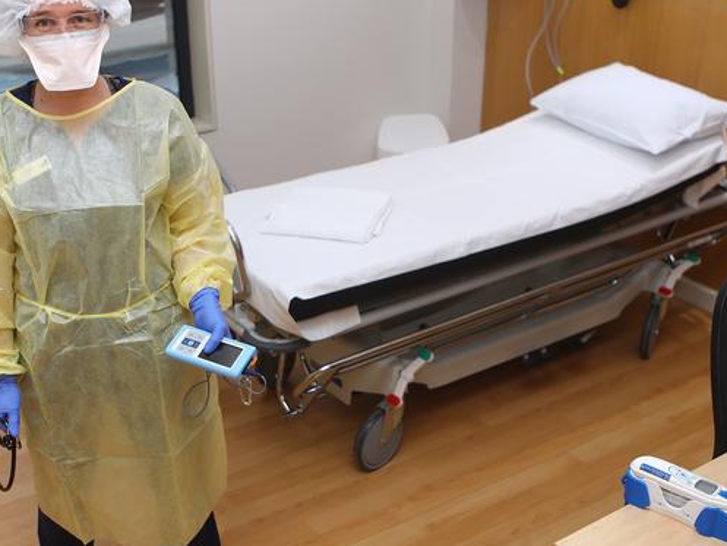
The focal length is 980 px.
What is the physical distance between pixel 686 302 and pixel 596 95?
3.04ft

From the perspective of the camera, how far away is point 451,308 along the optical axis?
2.93 meters

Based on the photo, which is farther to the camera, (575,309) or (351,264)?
(575,309)

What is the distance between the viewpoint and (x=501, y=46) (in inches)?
166

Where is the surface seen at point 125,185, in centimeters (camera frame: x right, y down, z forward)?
(-44, -16, 180)

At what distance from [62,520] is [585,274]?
64.8 inches

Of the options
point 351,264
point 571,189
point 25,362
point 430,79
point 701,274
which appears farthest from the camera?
point 430,79

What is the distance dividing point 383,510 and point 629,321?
1408 millimetres

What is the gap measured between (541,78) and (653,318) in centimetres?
127

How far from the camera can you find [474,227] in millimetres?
2690

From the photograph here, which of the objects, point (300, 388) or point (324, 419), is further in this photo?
point (324, 419)

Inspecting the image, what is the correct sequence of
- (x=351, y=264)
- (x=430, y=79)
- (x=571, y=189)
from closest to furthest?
(x=351, y=264), (x=571, y=189), (x=430, y=79)

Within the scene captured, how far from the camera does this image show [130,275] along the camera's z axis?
6.05 feet

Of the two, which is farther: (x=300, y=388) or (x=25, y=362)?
(x=300, y=388)

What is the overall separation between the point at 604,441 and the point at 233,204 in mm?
1303

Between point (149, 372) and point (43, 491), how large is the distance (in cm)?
41

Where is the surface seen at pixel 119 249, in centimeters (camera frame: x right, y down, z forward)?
(-46, -4, 182)

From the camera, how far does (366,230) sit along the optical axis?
2.62 meters

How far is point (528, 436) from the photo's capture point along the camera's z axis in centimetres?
293

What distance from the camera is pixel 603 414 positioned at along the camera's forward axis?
303cm

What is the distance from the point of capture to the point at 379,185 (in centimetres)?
300

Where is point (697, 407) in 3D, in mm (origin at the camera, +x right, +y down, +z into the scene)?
(1034, 418, 3060)

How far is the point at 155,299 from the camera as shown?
191 cm
